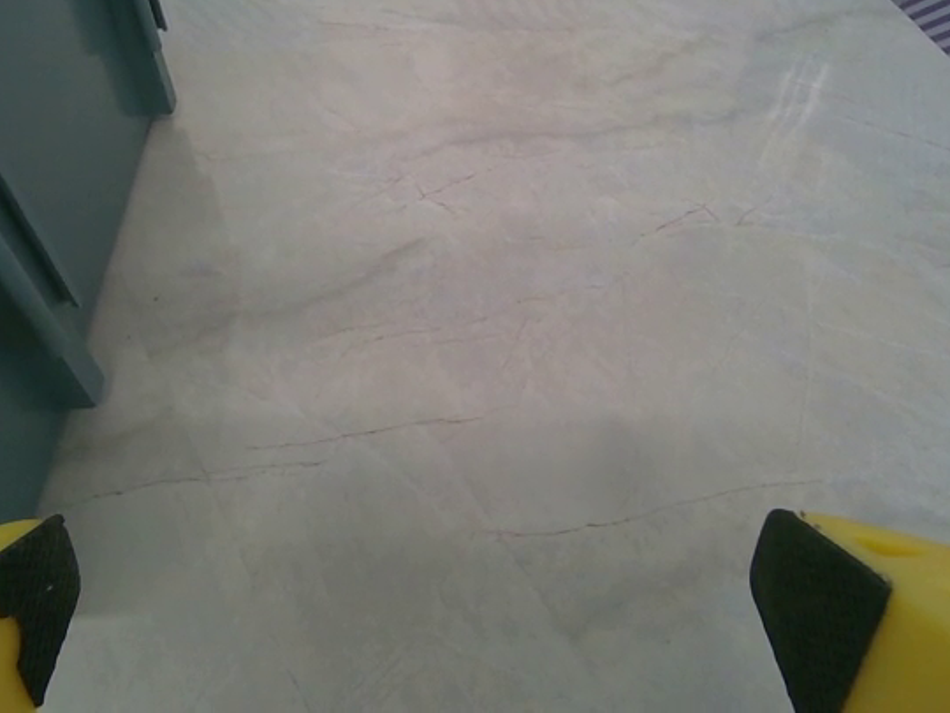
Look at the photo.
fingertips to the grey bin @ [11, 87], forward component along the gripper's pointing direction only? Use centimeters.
About 10.2 cm.
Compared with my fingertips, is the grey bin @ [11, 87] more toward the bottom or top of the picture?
Top.
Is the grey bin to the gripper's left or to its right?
Left.
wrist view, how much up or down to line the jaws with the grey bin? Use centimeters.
Up: 4.4 cm.
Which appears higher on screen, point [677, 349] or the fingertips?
Point [677, 349].
